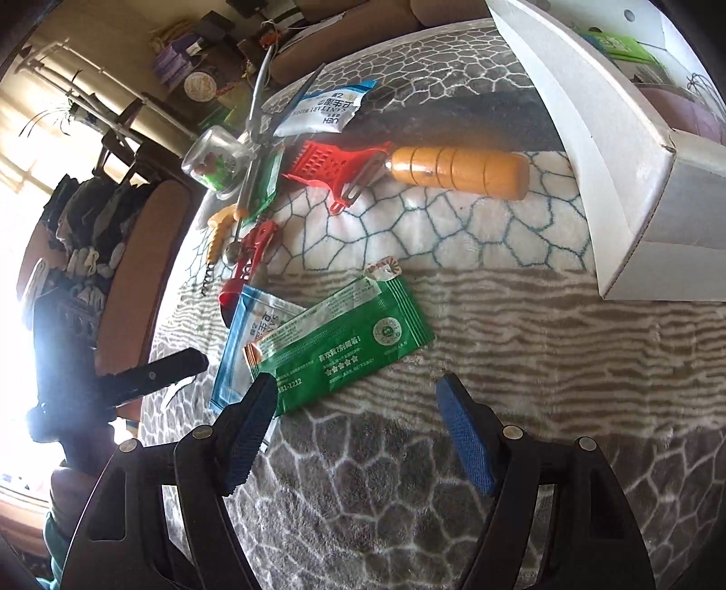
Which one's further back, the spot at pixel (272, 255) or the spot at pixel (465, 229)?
spot at pixel (272, 255)

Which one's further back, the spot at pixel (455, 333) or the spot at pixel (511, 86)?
spot at pixel (511, 86)

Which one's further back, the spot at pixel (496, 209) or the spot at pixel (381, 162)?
spot at pixel (381, 162)

